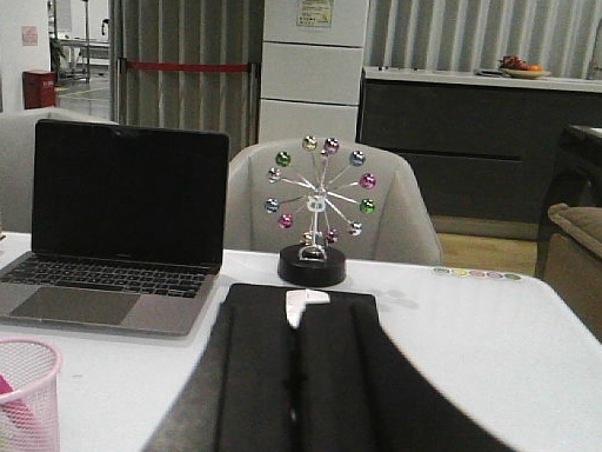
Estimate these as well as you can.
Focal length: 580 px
**Question:** Give me the range from the camera to the spot at pixel (121, 321). Round it.
**Answer:** 71 centimetres

**Question:** Does the spot at pixel (266, 217) lie farther from the camera than the spot at pixel (356, 444)? Yes or no?
**Answer:** Yes

**Question:** Would the spot at pixel (165, 371) be more than 34 centimetres from the camera in this shot? Yes or no?
**Answer:** Yes

**Question:** Which is the far one, the spot at pixel (239, 253) or the spot at pixel (555, 241)?
**Answer:** The spot at pixel (555, 241)

